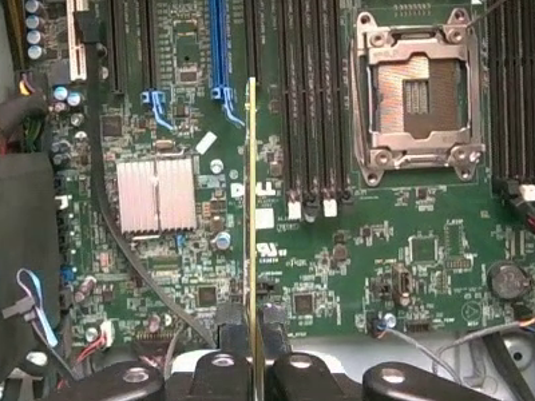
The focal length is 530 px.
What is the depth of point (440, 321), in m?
0.320
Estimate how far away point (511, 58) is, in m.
0.309
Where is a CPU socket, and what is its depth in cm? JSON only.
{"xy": [415, 74], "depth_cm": 31.1}
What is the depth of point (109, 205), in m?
0.318
